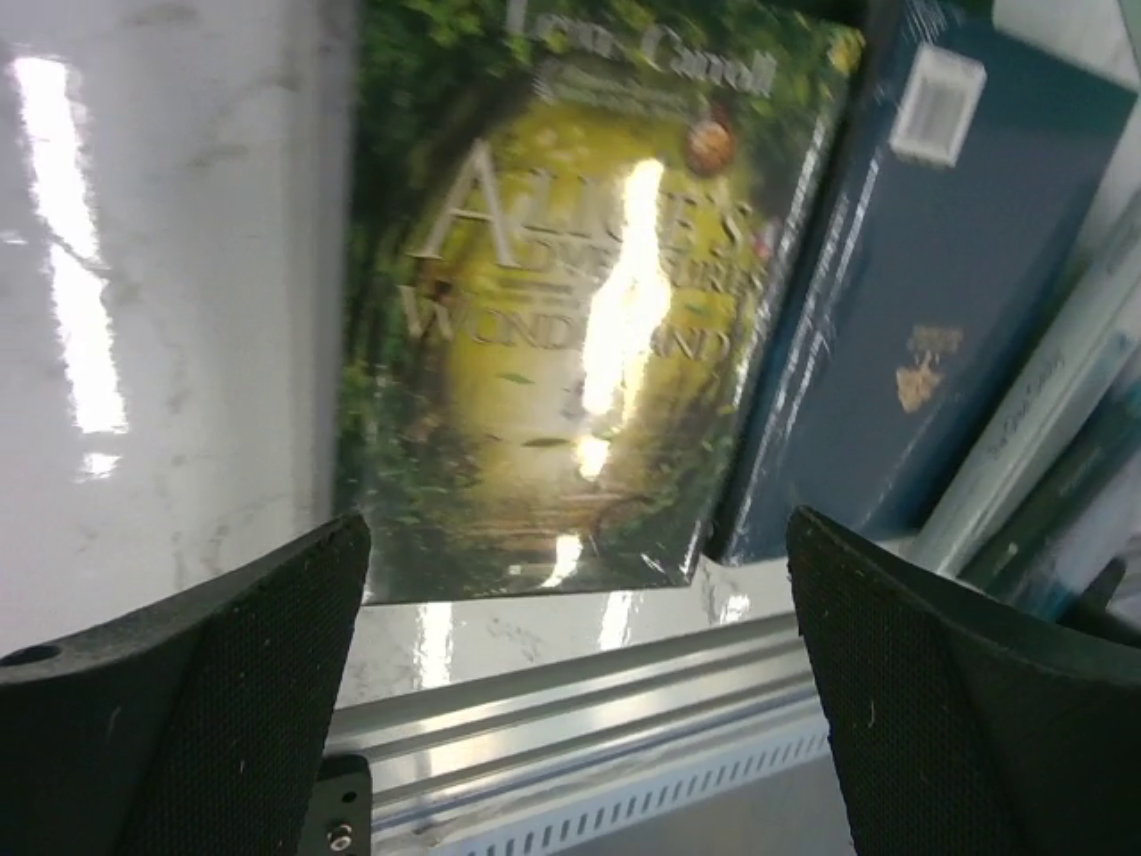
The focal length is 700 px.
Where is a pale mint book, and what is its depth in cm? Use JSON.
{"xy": [1091, 337], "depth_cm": 30.9}
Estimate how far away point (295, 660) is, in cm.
11.0
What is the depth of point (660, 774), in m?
0.409
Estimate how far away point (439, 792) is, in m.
0.331
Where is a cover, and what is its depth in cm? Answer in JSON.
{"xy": [583, 186], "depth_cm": 20.9}
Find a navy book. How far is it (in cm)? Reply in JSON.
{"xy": [981, 141], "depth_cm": 25.3}
